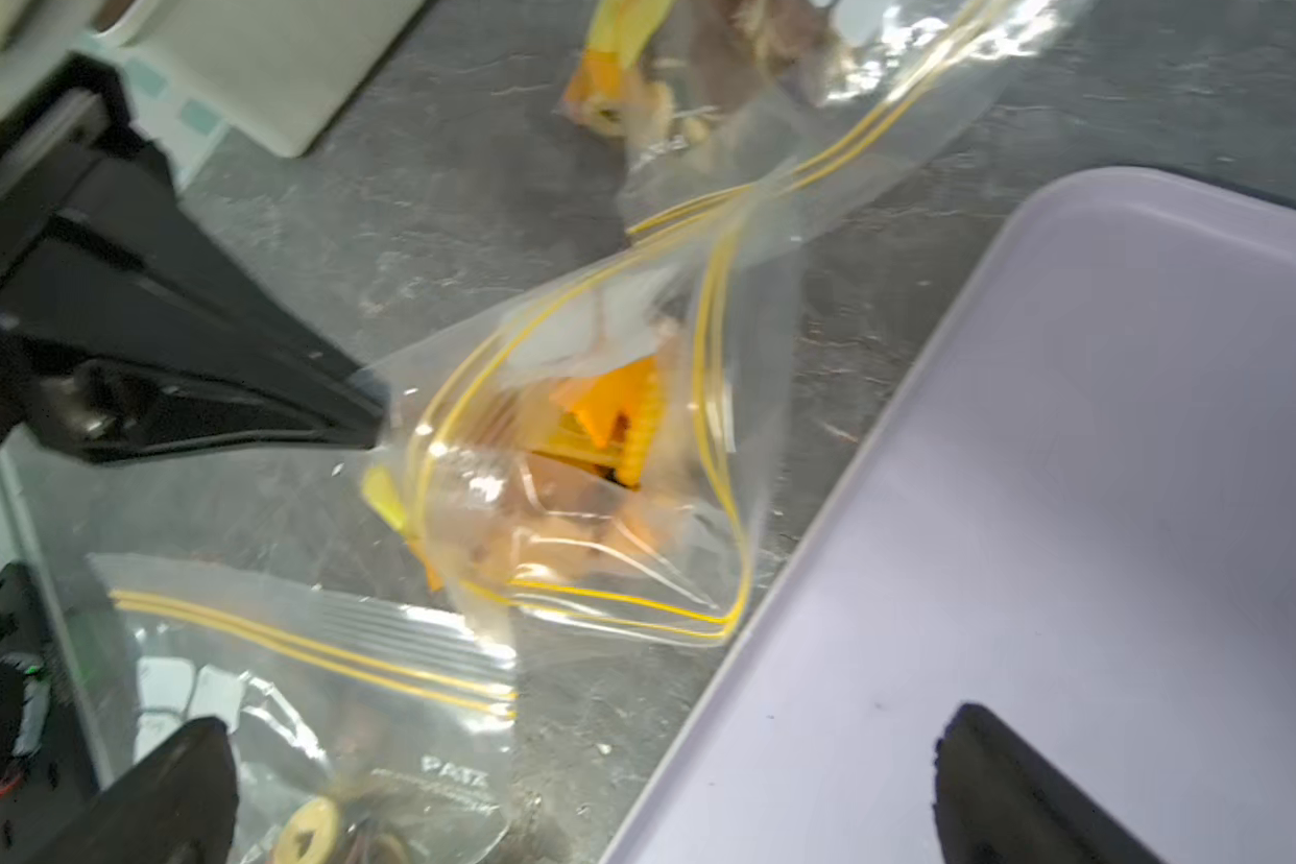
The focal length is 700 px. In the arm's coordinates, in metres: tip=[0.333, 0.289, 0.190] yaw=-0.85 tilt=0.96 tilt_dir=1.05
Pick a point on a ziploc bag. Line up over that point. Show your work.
Ziploc bag: pixel (816, 25)
Where the gripper would land: (791, 738)
Offset right in the image ≈ 0.046 m
Offset up in the image ≈ 0.225 m
Image right, in the arm's axes = (cos(yaw), sin(yaw)) = (cos(-0.85), sin(-0.85)) = (0.660, -0.751)
Image up, in the arm's axes = (-sin(yaw), cos(yaw)) = (0.751, 0.660)
Move = offset right × image right + offset up × image up = 0.046 × (0.660, -0.751) + 0.225 × (0.751, 0.660) = (0.199, 0.114) m
Target = tip + move = (0.333, 0.289) + (0.199, 0.114) = (0.532, 0.403) m
Distance to move = √(0.199² + 0.114²) = 0.229 m
Lined up before moving (within 0.02 m)? 0.229 ≥ 0.02, so no
